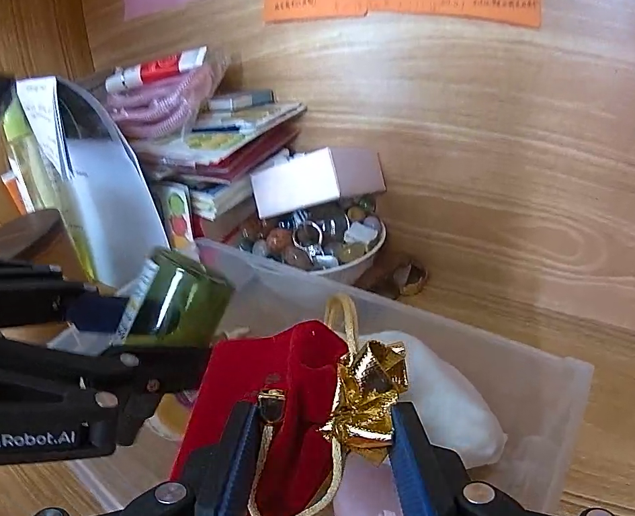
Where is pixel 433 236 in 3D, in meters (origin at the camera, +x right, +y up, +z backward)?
(0.094, 0.019, -0.326)

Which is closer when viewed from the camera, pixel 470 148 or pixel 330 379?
pixel 330 379

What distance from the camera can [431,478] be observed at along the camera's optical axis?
76 millimetres

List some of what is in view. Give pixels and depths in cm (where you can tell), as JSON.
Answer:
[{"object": "white cloth bag", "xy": [455, 405]}, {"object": "gold foil bow", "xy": [367, 398], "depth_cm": 11.5}, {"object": "red velvet pouch", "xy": [230, 380], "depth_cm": 13.6}]

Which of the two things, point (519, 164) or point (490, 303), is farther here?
point (490, 303)

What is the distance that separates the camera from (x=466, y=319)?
0.302 metres

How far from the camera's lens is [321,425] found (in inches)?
4.46

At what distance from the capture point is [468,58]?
245 millimetres

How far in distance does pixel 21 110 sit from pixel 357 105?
0.980 ft

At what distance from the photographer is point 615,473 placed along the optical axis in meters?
0.170

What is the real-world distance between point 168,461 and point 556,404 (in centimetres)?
22.7

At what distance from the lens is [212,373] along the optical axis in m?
0.137

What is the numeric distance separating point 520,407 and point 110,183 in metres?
0.323

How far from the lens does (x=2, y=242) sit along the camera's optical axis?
0.244 m

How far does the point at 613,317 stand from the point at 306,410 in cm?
28.2

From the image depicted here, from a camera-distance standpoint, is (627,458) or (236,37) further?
(236,37)

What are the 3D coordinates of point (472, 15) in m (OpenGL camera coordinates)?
(0.099, 0.164, -0.226)

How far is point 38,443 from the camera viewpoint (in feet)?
0.286
